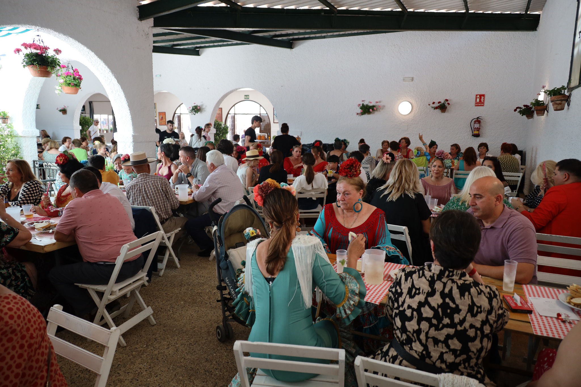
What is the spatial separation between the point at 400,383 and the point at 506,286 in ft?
3.44

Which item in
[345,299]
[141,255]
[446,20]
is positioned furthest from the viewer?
[446,20]

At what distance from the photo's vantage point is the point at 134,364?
2650mm

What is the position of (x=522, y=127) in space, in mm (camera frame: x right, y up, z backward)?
(5327, 1512, -8758)

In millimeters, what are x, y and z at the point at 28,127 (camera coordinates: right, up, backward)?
(-5294, 1334, -7695)

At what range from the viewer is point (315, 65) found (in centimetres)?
1059

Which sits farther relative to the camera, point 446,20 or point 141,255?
point 446,20

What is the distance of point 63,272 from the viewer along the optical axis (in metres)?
2.92

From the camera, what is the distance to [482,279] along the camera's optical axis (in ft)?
7.12

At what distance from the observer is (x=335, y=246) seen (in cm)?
275

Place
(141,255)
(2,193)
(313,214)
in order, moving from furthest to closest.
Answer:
(313,214), (2,193), (141,255)

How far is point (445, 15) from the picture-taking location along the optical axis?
26.1ft

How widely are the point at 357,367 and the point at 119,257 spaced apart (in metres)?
2.03

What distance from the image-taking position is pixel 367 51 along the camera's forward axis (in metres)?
9.92

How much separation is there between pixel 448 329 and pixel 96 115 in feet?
62.6

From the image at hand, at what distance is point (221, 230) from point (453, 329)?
5.71 feet

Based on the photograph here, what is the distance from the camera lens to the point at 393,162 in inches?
171

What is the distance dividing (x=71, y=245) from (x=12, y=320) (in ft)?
6.93

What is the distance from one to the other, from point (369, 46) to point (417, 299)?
9509mm

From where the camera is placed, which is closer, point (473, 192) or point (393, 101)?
point (473, 192)

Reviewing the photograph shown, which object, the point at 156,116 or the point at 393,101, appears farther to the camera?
the point at 156,116

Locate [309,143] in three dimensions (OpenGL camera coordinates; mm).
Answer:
(550, 1464, -11117)

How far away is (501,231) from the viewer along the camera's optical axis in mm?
2307
